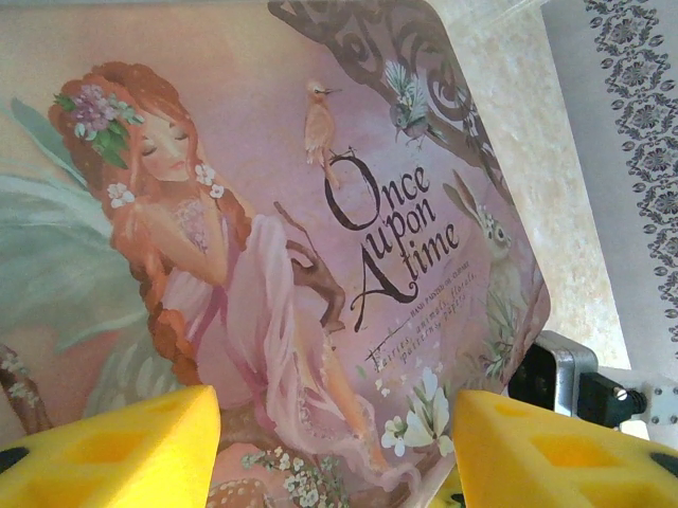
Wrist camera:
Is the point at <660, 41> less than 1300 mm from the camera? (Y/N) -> Y
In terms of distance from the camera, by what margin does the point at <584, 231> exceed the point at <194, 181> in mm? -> 417 mm
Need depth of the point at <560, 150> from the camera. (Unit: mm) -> 522 mm
